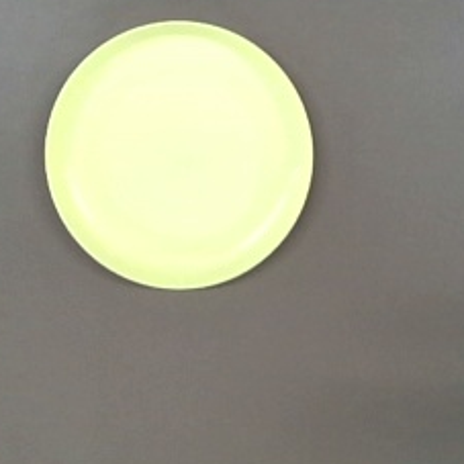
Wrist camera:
Measured side to side, is the yellow plate larger than 12 cm? True or false? -> true
